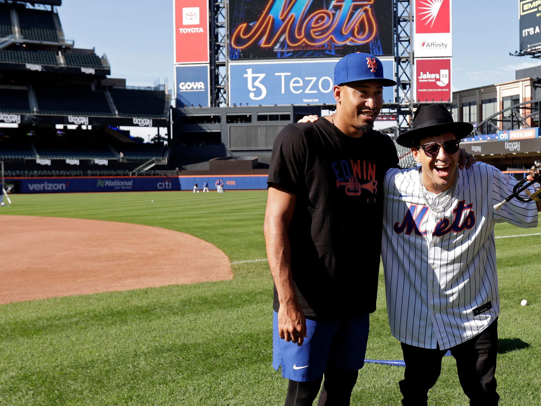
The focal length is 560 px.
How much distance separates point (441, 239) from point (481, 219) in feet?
0.84

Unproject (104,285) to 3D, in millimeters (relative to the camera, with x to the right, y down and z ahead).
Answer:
(-2411, 1243, 8929)

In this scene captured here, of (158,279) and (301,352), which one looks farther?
(158,279)

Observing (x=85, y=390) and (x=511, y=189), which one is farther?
(x=85, y=390)

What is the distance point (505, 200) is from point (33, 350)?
4.66m

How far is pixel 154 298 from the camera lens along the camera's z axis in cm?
785

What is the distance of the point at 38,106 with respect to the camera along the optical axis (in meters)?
56.2

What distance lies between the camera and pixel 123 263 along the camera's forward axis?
11.1 metres

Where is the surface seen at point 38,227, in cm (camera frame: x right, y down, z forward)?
(-693, 77, 1869)

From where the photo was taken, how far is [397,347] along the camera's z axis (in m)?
5.27

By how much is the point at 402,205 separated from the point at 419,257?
295mm

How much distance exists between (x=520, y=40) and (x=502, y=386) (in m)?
60.9

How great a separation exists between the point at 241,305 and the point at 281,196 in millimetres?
4735

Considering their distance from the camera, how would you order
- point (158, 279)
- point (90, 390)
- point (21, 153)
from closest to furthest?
point (90, 390), point (158, 279), point (21, 153)

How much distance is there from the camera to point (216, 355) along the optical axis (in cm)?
526

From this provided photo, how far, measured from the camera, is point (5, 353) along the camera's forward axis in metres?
5.64

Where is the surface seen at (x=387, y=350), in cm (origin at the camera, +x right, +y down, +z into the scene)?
(111, 140, 520)

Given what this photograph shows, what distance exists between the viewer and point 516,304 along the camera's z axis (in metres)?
6.57

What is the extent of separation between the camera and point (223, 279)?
8.94 m

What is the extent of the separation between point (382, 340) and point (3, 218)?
2035 centimetres

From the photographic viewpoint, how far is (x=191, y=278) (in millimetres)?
9230

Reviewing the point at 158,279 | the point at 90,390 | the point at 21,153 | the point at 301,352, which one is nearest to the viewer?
the point at 301,352

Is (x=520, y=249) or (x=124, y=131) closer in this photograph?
(x=520, y=249)
